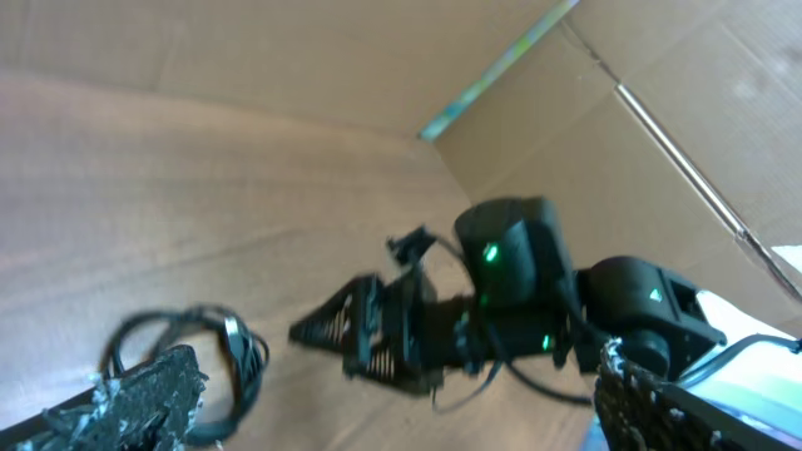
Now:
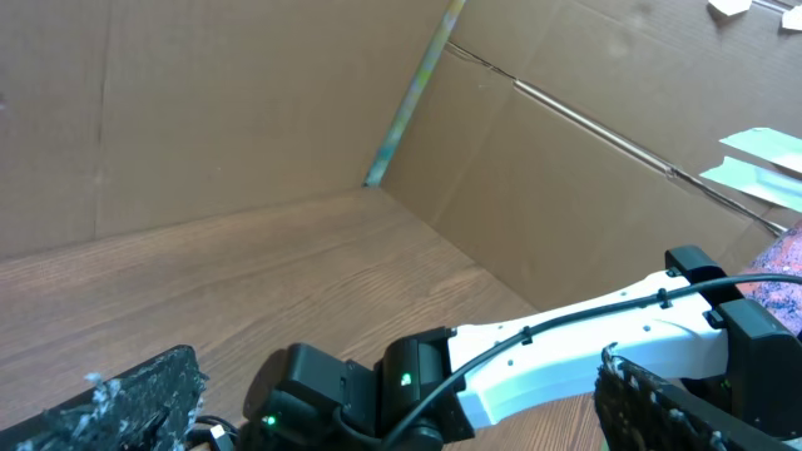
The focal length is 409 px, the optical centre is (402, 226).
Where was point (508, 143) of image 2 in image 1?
[583, 145]
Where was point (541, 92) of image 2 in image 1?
[641, 105]
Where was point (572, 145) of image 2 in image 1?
[649, 171]
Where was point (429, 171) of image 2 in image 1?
[490, 144]
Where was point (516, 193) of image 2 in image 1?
[571, 198]
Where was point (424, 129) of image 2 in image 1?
[501, 101]
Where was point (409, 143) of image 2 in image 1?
[480, 109]
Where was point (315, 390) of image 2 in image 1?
moved
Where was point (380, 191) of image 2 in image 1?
[432, 147]
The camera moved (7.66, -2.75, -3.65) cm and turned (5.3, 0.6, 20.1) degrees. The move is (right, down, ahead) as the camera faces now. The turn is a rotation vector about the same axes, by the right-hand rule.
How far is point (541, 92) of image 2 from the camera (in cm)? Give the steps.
Same point in image 1: (641, 105)
Lens distortion: small
Corrected for the turn = (641, 105) rotated by (-5.3, -0.6, -20.1) degrees = (581, 74)
Parallax in x = 581 - 541 = 40 px
Pixels from centre = 581 - 402 = 179 px
Depth = (focal length × move right - pixels from centre × move ahead) / parallax = (409 × 7.66 - 179 × (-3.65)) / 40 = (3132.94 - (-653.35)) / 40 = 3786.29 / 40 = 94.7 cm
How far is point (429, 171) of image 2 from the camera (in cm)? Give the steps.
Same point in image 1: (490, 144)
Lens distortion: small
Corrected for the turn = (490, 144) rotated by (-5.3, -0.6, -20.1) degrees = (458, 158)
Parallax in x = 458 - 429 = 29 px
Pixels from centre = 458 - 402 = 56 px
Depth = (focal length × move right - pixels from centre × move ahead) / parallax = (409 × 7.66 - 56 × (-3.65)) / 29 = (3132.94 - (-204.4)) / 29 = 3337.34 / 29 = 115.1 cm
